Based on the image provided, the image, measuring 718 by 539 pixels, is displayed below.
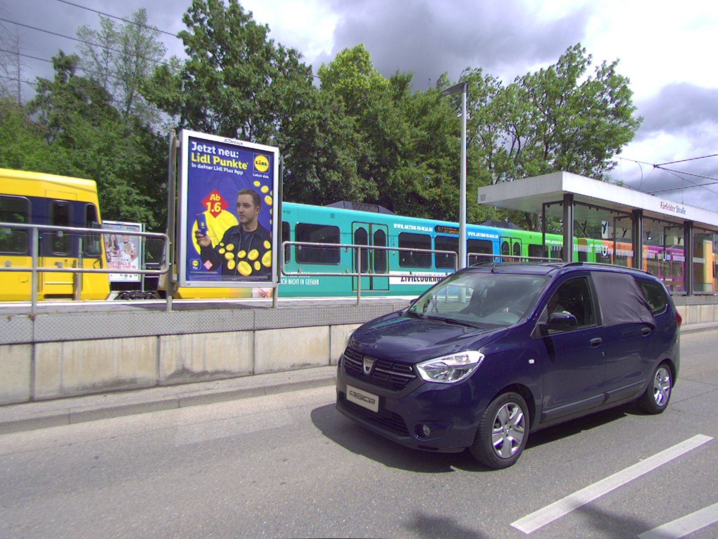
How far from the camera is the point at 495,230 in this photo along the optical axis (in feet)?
58.6

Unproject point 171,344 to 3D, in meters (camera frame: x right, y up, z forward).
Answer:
(-2.23, -0.85, 5.13)

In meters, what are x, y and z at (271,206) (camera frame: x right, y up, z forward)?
(-1.21, 0.83, 6.04)

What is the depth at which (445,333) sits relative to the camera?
4.17 metres

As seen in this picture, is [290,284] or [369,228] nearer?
[290,284]

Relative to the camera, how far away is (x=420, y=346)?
424 cm

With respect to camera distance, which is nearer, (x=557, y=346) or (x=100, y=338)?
(x=557, y=346)

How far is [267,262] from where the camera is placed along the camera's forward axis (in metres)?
6.02

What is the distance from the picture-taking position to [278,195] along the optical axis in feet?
20.3

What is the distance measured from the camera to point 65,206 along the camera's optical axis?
910 centimetres

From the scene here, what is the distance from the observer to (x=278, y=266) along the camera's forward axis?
6.15 meters

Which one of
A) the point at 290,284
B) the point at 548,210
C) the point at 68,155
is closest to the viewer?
the point at 290,284

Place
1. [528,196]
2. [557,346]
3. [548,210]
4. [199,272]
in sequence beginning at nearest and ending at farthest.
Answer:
[557,346]
[199,272]
[528,196]
[548,210]

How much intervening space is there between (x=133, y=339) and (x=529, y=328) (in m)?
4.20

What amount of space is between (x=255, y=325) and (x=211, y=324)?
0.59 meters

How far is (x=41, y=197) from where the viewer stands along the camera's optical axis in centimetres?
887

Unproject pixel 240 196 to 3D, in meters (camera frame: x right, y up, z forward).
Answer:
(-1.56, 0.92, 5.74)

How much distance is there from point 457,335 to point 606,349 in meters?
1.62

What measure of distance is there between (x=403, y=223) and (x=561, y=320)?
35.8ft

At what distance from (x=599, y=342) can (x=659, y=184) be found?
22.2 meters

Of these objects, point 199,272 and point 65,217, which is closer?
point 199,272

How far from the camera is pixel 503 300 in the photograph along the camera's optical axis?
5.72m

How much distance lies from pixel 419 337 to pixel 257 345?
2.49m
